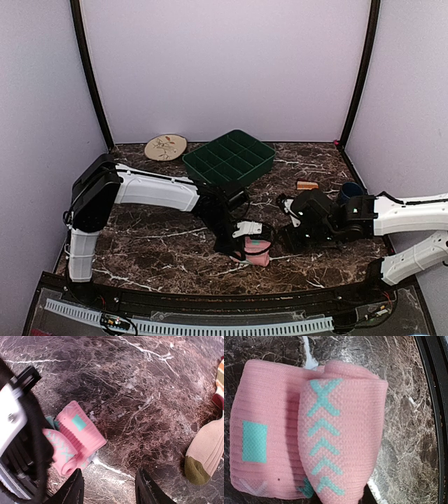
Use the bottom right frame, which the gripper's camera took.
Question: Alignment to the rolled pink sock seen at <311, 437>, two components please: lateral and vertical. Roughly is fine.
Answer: 1 cm to the left and 5 cm up

